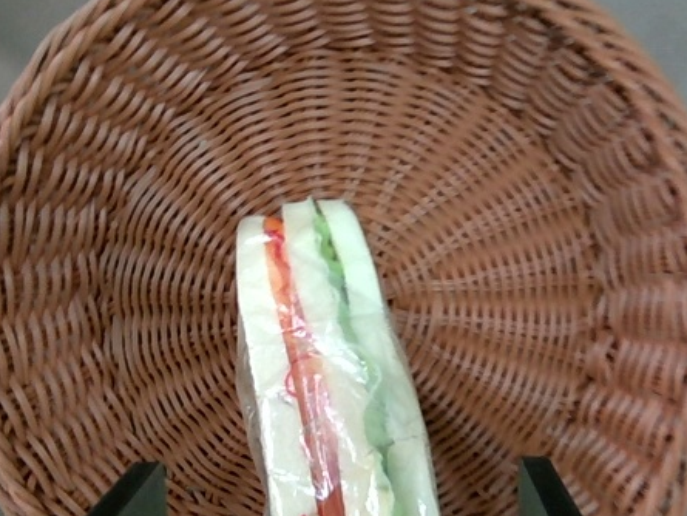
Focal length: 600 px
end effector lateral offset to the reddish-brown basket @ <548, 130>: right: 3.3 in
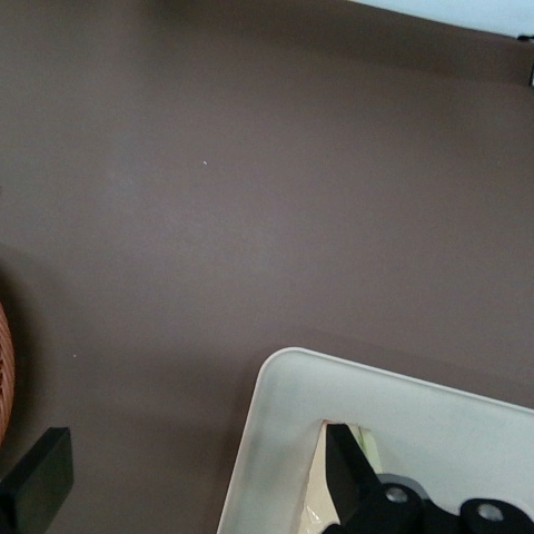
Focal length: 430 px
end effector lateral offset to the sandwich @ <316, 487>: right: 3.7 in
